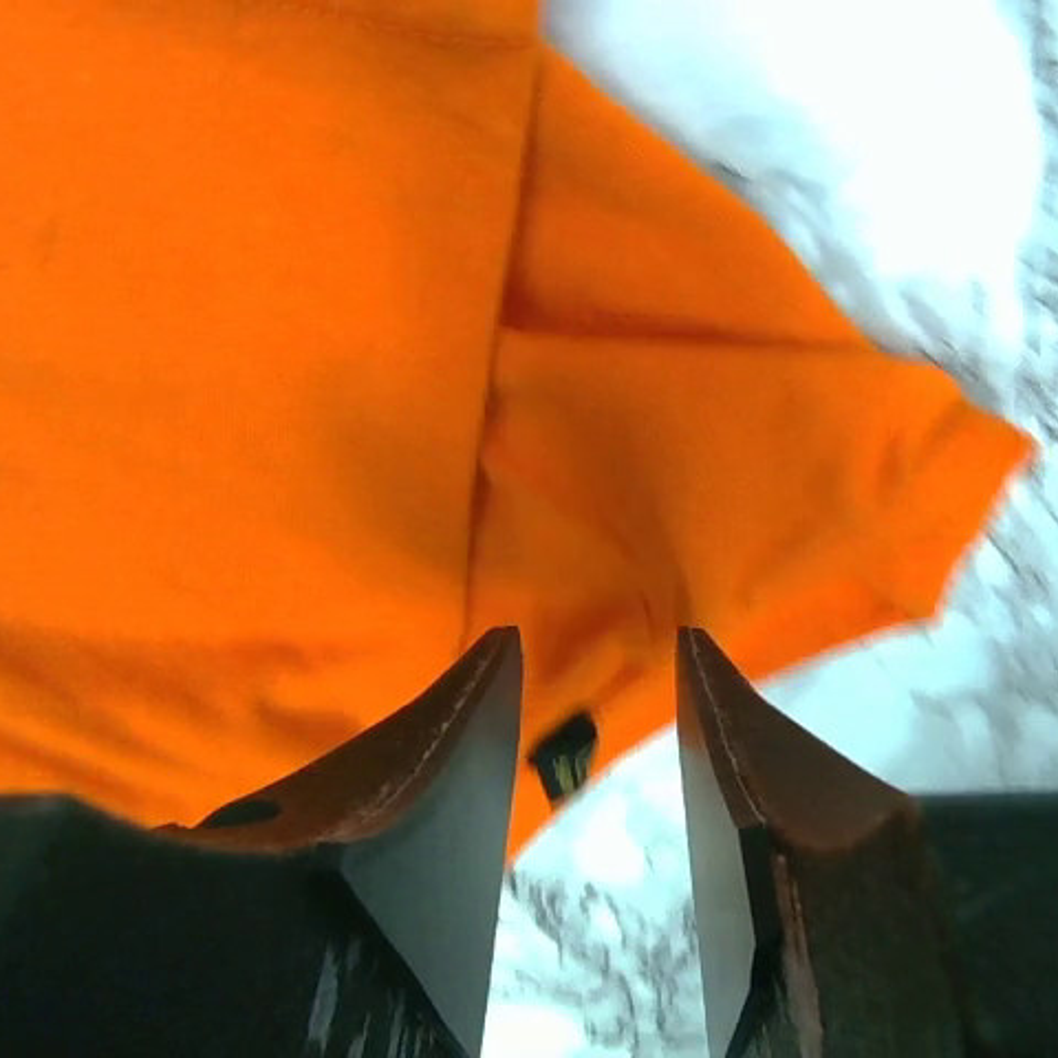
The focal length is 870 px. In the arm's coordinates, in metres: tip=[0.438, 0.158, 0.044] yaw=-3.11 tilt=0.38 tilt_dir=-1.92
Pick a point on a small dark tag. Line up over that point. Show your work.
Small dark tag: at (565, 754)
Spot straight below the gripper: (585, 589)
Offset right in the image ≈ -0.006 m
Offset up in the image ≈ -0.040 m
Image right, in the arm's axes = (cos(yaw), sin(yaw)) = (cos(-3.11), sin(-3.11)) = (-1.000, -0.032)
Image up, in the arm's axes = (-sin(yaw), cos(yaw)) = (0.032, -1.000)
Move = offset right × image right + offset up × image up = -0.006 × (-1.000, -0.032) + (-0.040) × (0.032, -1.000) = (0.005, 0.040) m
New position = tip + move = (0.438, 0.158) + (0.005, 0.040) = (0.443, 0.198) m
Distance to move = √(0.005² + 0.040²) = 0.040 m
Already lined up (within 0.02 m)? 0.040 ≥ 0.02, so no
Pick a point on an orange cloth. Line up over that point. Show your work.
Orange cloth: at (349, 351)
Spot straight below the gripper: (585, 589)
Offset right in the image ≈ -0.035 m
Offset up in the image ≈ 0.048 m
Image right, in the arm's axes = (cos(yaw), sin(yaw)) = (cos(-3.11), sin(-3.11)) = (-1.000, -0.032)
Image up, in the arm's axes = (-sin(yaw), cos(yaw)) = (0.032, -1.000)
Move = offset right × image right + offset up × image up = -0.035 × (-1.000, -0.032) + 0.048 × (0.032, -1.000) = (0.037, -0.047) m
New position = tip + move = (0.438, 0.158) + (0.037, -0.047) = (0.475, 0.111) m
Distance to move = √(0.037² + (-0.047)²) = 0.060 m
Already lined up (within 0.02 m)? 0.060 ≥ 0.02, so no
